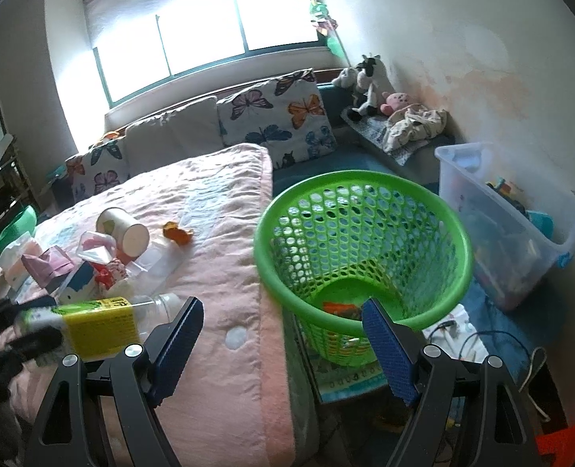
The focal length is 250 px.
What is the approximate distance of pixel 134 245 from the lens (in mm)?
313

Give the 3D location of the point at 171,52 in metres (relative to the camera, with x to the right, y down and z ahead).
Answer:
(-1.007, -1.592, 1.526)

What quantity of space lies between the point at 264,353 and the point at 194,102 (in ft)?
4.292

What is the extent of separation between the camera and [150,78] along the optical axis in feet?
5.328

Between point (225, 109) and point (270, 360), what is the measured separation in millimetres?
1236

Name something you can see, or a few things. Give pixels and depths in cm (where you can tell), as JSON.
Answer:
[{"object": "green mesh basket", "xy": [364, 254]}, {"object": "pink blanket", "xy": [221, 298], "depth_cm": 24.3}, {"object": "paper cup", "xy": [124, 228], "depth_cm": 29.6}, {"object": "clear storage bin", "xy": [511, 226]}, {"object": "orange scrap", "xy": [177, 232], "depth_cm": 30.8}]

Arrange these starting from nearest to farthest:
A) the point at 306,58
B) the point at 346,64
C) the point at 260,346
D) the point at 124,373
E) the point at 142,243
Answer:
the point at 124,373 < the point at 260,346 < the point at 142,243 < the point at 346,64 < the point at 306,58

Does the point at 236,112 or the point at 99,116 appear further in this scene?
the point at 99,116

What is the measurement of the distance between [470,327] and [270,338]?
482mm

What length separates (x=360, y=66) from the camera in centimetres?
118.8

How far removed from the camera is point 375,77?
1.011 m

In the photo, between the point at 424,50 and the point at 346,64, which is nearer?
the point at 424,50

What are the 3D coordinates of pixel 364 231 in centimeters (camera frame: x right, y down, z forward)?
(13.9, -0.4, 42.8)

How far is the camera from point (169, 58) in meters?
1.555

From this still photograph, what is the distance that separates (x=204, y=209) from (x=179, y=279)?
6.19 inches

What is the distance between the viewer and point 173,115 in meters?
1.096

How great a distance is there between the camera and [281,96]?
1.118 m

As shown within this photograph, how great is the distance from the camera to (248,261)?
0.898 feet
